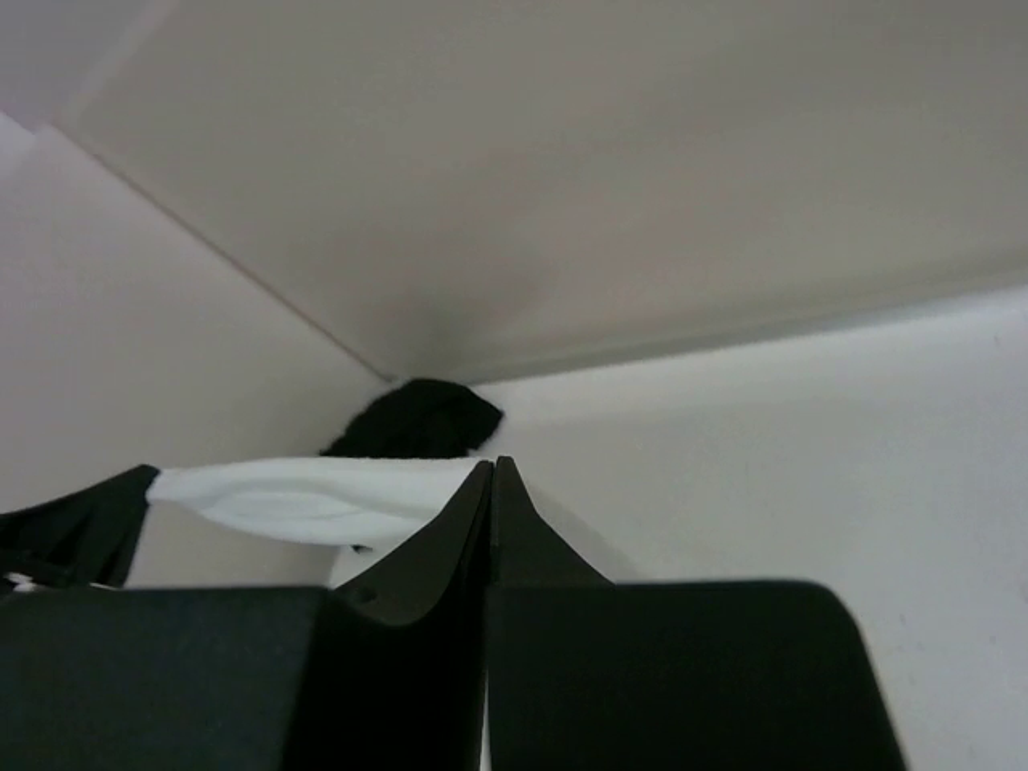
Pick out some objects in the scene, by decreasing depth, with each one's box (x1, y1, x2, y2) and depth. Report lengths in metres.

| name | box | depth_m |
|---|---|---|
| black cloth | [321, 379, 503, 459] | 0.828 |
| black cloth | [0, 464, 159, 594] | 0.387 |

